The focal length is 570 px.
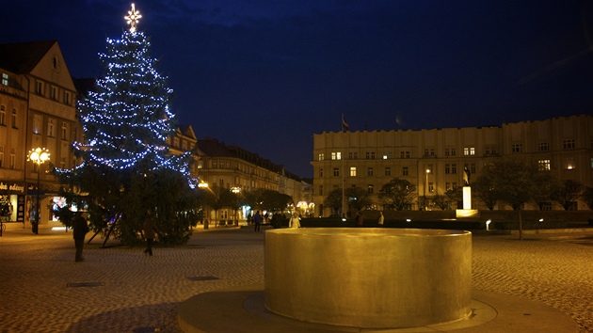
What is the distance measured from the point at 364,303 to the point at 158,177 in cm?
1974

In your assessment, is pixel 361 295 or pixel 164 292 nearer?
pixel 361 295

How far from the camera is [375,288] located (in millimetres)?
7961

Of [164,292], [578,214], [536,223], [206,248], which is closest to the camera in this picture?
[164,292]

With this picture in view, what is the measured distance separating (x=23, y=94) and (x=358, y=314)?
1969 inches

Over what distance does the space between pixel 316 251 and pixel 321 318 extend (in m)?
0.97

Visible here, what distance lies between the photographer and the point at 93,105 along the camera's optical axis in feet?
86.7

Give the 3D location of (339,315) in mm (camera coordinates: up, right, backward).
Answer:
(-2119, 608, -8070)

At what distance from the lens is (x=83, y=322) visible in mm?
8977

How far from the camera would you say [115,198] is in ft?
86.1

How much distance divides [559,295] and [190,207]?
61.8 ft

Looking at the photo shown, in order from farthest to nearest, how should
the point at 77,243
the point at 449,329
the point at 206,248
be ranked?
the point at 206,248 → the point at 77,243 → the point at 449,329

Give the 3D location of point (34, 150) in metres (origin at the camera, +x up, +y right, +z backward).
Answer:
(1.20, -20.20, -43.78)

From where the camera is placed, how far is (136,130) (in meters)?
26.4

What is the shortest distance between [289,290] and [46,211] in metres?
51.5

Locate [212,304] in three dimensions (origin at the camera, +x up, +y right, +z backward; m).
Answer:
(-2.35, -1.44, -9.69)

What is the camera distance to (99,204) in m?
26.6

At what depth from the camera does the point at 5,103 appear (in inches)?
1895

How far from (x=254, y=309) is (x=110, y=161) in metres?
18.7

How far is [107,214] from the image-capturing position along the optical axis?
26.5 metres

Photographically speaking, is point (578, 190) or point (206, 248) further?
point (578, 190)

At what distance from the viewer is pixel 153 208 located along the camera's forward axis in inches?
1035

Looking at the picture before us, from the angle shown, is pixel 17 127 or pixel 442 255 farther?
pixel 17 127
